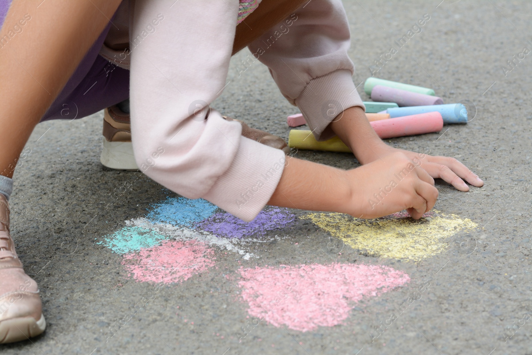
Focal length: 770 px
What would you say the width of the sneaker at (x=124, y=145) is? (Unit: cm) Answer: 7 centimetres.
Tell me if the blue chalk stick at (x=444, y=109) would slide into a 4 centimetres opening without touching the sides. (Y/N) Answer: Y.
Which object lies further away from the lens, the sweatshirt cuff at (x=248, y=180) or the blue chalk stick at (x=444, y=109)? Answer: The blue chalk stick.
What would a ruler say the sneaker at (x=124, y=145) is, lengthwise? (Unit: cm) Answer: 19 centimetres.
